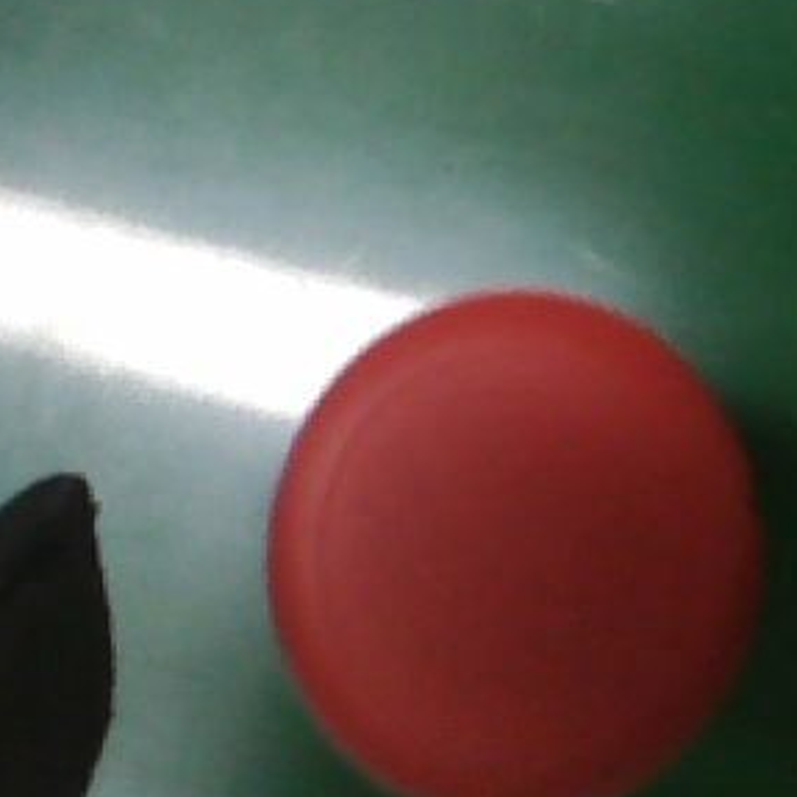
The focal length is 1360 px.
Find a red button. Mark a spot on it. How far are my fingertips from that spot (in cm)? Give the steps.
Where the fingertips would meet: pixel (564, 568), depth ~ 11.7 cm
Red button: pixel (520, 540), depth ~ 10.2 cm
Forward = object depth - fingertip depth = 10.2 - 11.7 = -1.5 cm
Right of the fingertips ~ -0.3 cm
Down from the fingertips ~ -0.6 cm
Distance = sqrt(forward**2 + right**2 + down**2) = sqrt((-1.5)**2 + (-0.3)**2 + (-0.6)**2) = 1.6 cm
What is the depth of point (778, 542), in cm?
17.2
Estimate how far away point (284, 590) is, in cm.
10.4
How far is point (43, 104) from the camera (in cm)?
18.4
